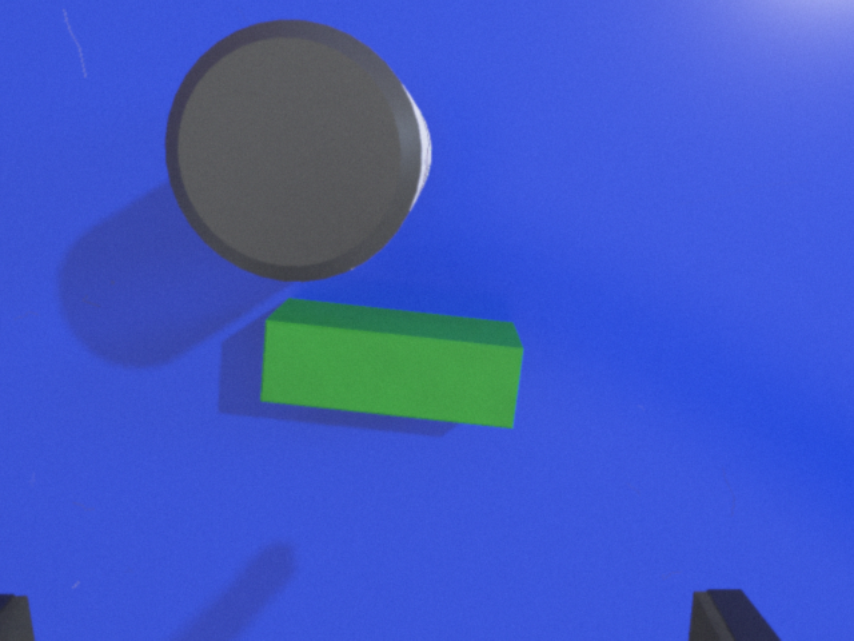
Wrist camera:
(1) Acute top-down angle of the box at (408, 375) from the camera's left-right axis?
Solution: 6°.
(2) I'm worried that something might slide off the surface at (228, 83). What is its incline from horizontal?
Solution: 0°.
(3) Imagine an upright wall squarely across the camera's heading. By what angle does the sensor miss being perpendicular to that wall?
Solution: 12°.
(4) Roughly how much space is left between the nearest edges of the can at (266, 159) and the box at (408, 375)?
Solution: 30 millimetres.
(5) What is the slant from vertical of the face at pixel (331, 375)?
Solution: 90°.
